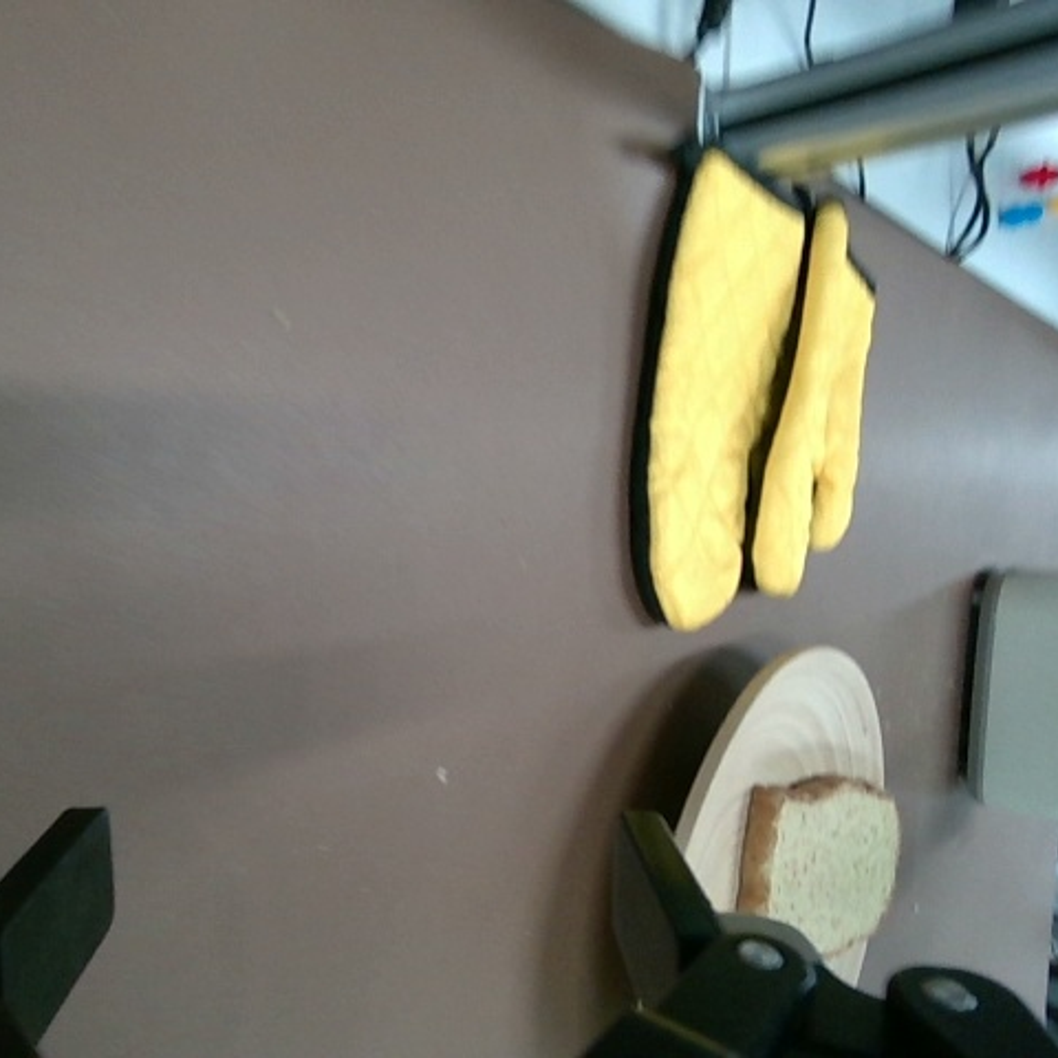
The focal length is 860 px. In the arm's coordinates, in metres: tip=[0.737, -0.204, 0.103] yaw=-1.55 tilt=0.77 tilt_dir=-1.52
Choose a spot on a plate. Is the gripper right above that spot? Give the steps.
Plate: at (807, 717)
Where the gripper would land: (123, 747)
Gap right in the picture ≈ 0.415 m
Gap up in the picture ≈ -0.075 m (measured parallel to the ground, though from here the point appears above the landing spot)
Picture right, in the arm's axes = (cos(yaw), sin(yaw)) = (cos(-1.55), sin(-1.55)) = (0.021, -1.000)
Picture up, in the arm's axes = (-sin(yaw), cos(yaw)) = (1.000, 0.021)
Move = gap right * picture right + gap up * picture up = 0.415 * (0.021, -1.000) + (-0.075) * (1.000, 0.021) = (-0.066, -0.417) m
Target = tip + move = (0.737, -0.204) + (-0.066, -0.417) = (0.671, -0.621) m
Distance to move = sqrt((-0.066)^2 + (-0.417)^2) = 0.422 m
Lined up (within 0.02 m)? 0.422 >= 0.02, so no
